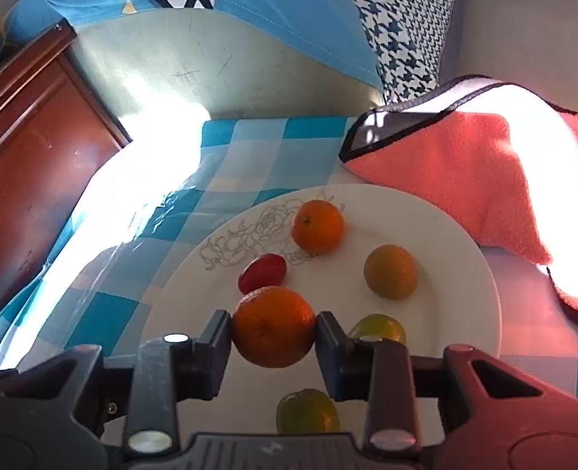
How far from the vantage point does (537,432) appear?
0.053 meters

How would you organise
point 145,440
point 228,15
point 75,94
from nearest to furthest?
point 145,440
point 228,15
point 75,94

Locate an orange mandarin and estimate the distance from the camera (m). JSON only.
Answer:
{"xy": [274, 325], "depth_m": 0.134}

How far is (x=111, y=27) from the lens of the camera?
1.152ft

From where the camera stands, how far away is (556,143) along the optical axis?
7.70 inches

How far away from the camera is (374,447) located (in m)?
0.058

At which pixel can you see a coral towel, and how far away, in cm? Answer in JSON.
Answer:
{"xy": [498, 184], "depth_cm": 21.3}

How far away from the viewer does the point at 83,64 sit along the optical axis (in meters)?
0.406

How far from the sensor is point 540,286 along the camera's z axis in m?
0.185

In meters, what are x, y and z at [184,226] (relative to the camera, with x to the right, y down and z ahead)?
(-0.085, -0.007, 0.328)

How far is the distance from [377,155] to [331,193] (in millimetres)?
45

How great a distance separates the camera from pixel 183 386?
94 millimetres

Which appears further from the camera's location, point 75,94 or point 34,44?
point 75,94

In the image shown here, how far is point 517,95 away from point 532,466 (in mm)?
242

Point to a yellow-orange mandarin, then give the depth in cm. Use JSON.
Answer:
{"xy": [390, 271], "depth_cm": 19.9}

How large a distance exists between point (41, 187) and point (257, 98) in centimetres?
24.9

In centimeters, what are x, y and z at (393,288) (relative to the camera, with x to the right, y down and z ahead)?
(5.2, 2.7, 20.0)

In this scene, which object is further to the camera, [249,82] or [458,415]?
[249,82]

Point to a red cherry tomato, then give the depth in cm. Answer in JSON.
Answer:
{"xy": [263, 272], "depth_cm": 23.7}

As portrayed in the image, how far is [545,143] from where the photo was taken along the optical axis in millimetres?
199

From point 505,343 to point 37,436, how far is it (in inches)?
7.57
